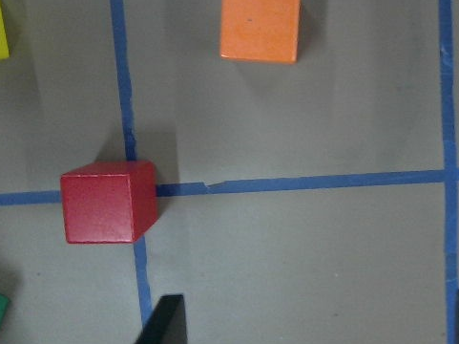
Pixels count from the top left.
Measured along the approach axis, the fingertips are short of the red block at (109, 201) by 14.1 cm.
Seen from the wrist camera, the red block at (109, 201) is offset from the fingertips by 13.1 cm to the left.
